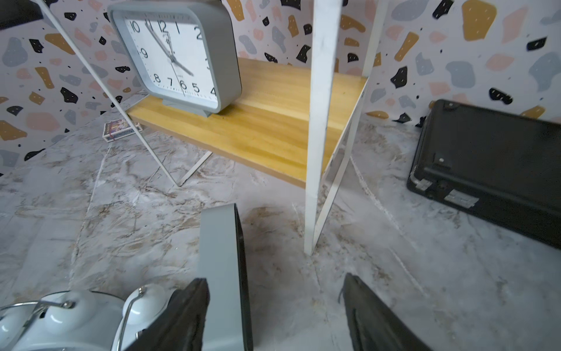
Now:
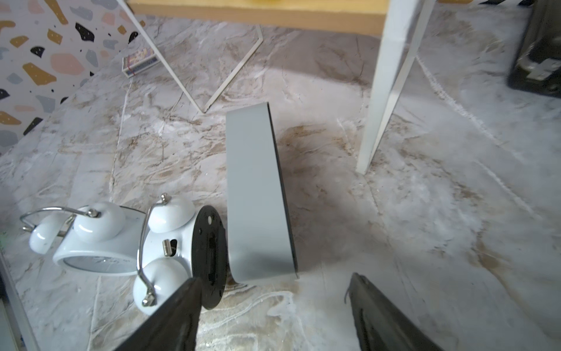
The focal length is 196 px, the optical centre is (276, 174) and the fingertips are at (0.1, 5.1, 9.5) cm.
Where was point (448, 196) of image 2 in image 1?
[369, 276]
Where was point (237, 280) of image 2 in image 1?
out of view
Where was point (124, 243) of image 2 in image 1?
[92, 331]
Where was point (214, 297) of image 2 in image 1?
out of view
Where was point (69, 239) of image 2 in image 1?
[35, 330]
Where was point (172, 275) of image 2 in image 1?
out of view
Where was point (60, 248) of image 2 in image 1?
[22, 339]
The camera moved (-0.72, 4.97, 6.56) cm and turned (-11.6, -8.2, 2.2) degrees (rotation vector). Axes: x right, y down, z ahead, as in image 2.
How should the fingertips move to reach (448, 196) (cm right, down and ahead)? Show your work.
Same point in image 1: (369, 276)
Lens distortion: small
Corrected for the turn = (369, 276) rotated by (11.6, 8.2, -2.2) degrees = (400, 232)
Parallax in x = 400 - 448 = -48 px
Pixels from centre = 400 - 276 = 124 px
Depth = (focal length · move right - pixels from centre · move ahead) / parallax = (196 · (-0.72) - 124 · 6.56) / (-48) = (-141.12 - 813.44) / (-48) = -954.56 / (-48) = 19.9 cm
Right of the camera = (x - centre x) · depth / focal length = (448 - 276) · 19.9 / 196 = 17.5 cm
Down from the camera = (y - centre y) · depth / focal length = (196 - 174) · 19.9 / 196 = 2.2 cm
From the fingertips = (right, down, depth) - fingertips = (17.5, 2.2, 19.9) - (0.1, 5.1, 9.5) = (17.4, -2.9, 10.4) cm
Would the fingertips close on that exact spot? no
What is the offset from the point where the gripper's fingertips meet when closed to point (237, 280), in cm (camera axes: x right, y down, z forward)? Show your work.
Same point in image 1: out of view, so can't triangulate
Depth ≈ 13.0 cm
Right of the camera ≈ -2.6 cm
Down from the camera ≈ 6.6 cm
From the fingertips = (right, down, depth) - fingertips = (-2.6, 6.6, 13.0) - (0.1, 5.1, 9.5) = (-2.7, 1.5, 3.5) cm
Would the fingertips close on that exact spot? no
